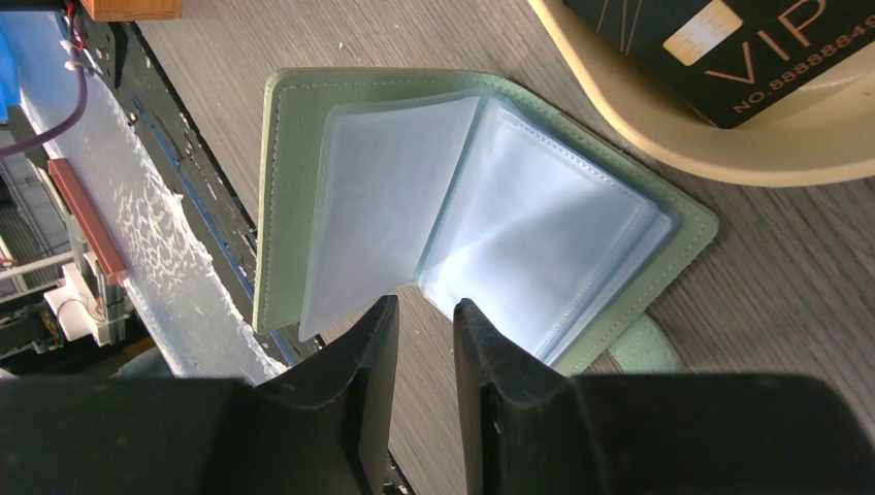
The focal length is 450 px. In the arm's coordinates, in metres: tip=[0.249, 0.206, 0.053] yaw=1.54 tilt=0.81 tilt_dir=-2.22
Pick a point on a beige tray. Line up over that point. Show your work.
Beige tray: at (803, 144)
Going straight down, the gripper lands at: (483, 269)
Offset right in the image ≈ 0.083 m
Offset up in the image ≈ 0.064 m
Image right, in the arm's axes = (cos(yaw), sin(yaw)) = (cos(1.54), sin(1.54)) = (0.031, 1.000)
Image up, in the arm's axes = (-sin(yaw), cos(yaw)) = (-1.000, 0.031)
Move = offset right * image right + offset up * image up = 0.083 * (0.031, 1.000) + 0.064 * (-1.000, 0.031) = (-0.061, 0.085) m
Target = tip + move = (0.249, 0.206) + (-0.061, 0.085) = (0.188, 0.291) m
Length of the move = sqrt((-0.061)^2 + 0.085^2) = 0.105 m
Lined up before the move (within 0.02 m)? 0.105 >= 0.02, so no
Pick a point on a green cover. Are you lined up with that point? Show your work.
Green cover: at (304, 92)
Going straight down, the gripper lands at: (483, 269)
Offset right in the image ≈ -0.008 m
Offset up in the image ≈ 0.070 m
Image right, in the arm's axes = (cos(yaw), sin(yaw)) = (cos(1.54), sin(1.54)) = (0.031, 1.000)
Image up, in the arm's axes = (-sin(yaw), cos(yaw)) = (-1.000, 0.031)
Move = offset right * image right + offset up * image up = -0.008 * (0.031, 1.000) + 0.070 * (-1.000, 0.031) = (-0.070, -0.006) m
Target = tip + move = (0.249, 0.206) + (-0.070, -0.006) = (0.179, 0.200) m
Length of the move = sqrt((-0.070)^2 + (-0.006)^2) = 0.070 m
Lined up (within 0.02 m)? 0.070 >= 0.02, so no
